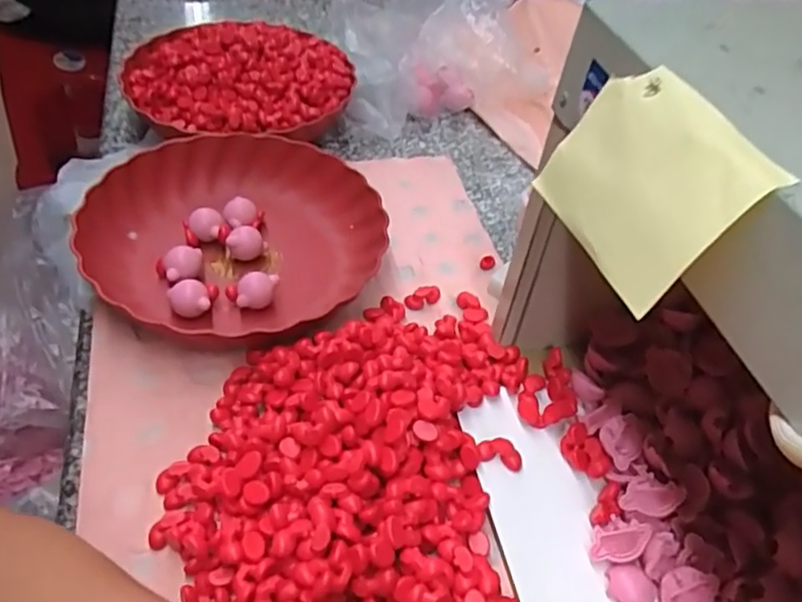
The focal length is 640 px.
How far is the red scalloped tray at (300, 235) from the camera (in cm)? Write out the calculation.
Endpoints: (70, 246), (387, 231)
Actual size ≈ 27.8 cm
Size in the image = √((387 - 70)² + (246 - 231)²) = 317 px
Depth = focal length × actual size / size in the image = 640 × 27.8 / 317 = 56.1 cm
